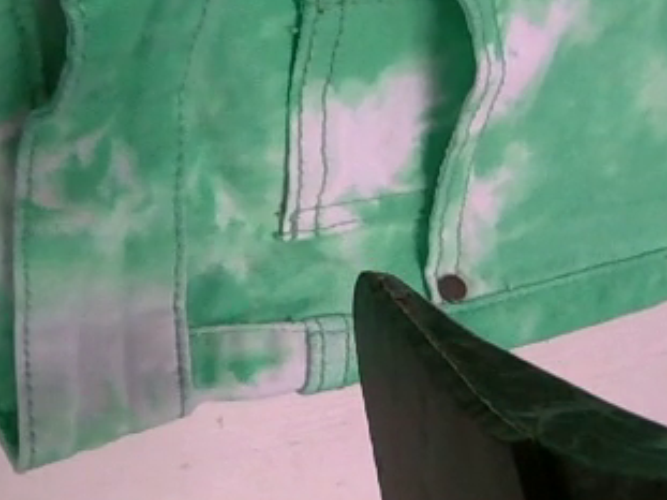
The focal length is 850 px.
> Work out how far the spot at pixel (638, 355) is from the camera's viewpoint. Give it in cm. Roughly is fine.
About 31 cm
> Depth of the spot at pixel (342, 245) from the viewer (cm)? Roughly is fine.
About 21 cm
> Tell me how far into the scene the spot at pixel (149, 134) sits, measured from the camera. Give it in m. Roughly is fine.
About 0.17 m
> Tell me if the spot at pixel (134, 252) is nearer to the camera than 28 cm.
Yes
